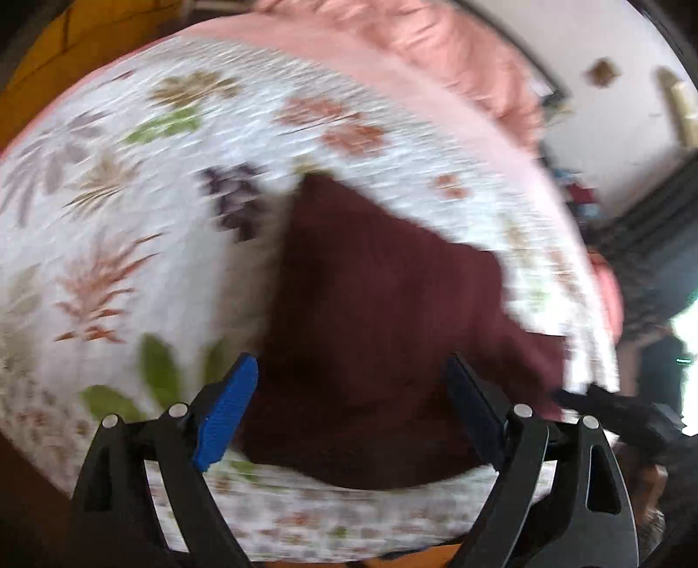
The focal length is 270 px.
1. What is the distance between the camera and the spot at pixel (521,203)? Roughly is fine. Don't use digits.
Fifty-six centimetres
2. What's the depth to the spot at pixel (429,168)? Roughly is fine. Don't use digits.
Thirty-eight centimetres
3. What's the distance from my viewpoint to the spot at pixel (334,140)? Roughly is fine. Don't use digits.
Thirty centimetres
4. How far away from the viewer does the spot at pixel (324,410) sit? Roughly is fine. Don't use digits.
Fifteen centimetres
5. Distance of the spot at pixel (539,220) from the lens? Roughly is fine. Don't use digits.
Fifty-eight centimetres
